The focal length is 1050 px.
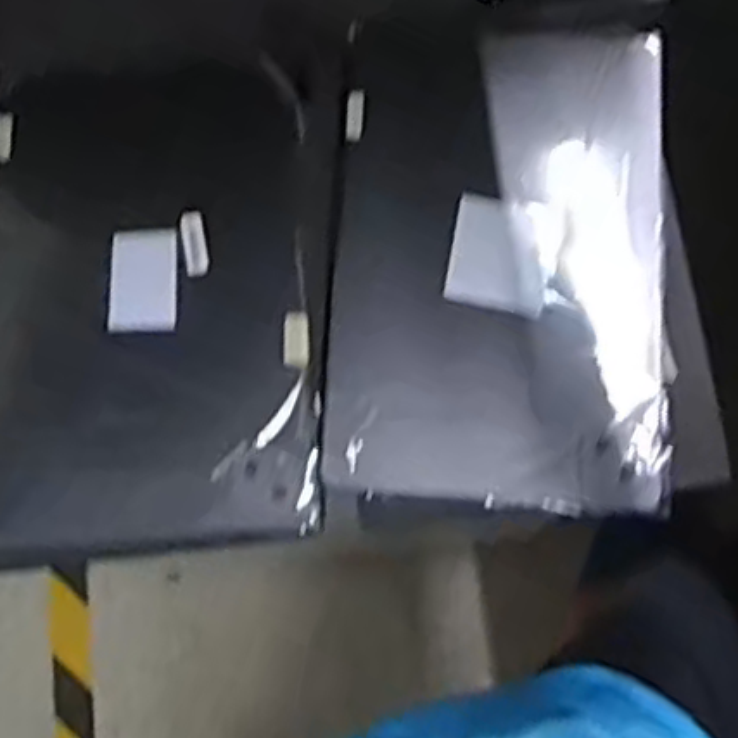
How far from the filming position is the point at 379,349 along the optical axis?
534mm

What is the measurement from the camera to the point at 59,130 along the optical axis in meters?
0.569

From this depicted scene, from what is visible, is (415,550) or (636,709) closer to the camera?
(636,709)

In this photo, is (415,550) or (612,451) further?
(415,550)

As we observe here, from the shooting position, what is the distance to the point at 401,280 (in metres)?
0.543

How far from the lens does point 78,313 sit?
1.788 feet

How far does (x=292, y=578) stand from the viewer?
3.701ft

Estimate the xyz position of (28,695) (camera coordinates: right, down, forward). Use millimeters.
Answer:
(-355, 340, 1103)

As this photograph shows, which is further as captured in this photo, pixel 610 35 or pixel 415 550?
pixel 415 550

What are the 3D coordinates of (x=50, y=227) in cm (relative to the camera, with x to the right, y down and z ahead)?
(-16.9, -7.5, 55.5)

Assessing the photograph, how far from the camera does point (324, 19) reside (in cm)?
57.5

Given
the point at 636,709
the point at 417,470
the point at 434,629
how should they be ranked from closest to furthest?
the point at 417,470, the point at 636,709, the point at 434,629

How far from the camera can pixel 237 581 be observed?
113.0 cm

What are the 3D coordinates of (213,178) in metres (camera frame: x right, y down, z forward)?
(-0.084, -0.103, 0.565)

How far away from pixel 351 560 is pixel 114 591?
0.834 ft

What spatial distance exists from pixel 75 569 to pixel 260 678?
228mm

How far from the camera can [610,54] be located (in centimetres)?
56.9

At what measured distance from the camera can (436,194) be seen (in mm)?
552

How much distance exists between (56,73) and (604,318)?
1.057 feet

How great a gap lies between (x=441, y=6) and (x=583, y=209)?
0.443 feet

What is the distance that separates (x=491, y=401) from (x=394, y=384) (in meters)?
0.049

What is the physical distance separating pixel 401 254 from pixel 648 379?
0.140m

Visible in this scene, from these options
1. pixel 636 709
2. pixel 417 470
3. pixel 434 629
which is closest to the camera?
pixel 417 470
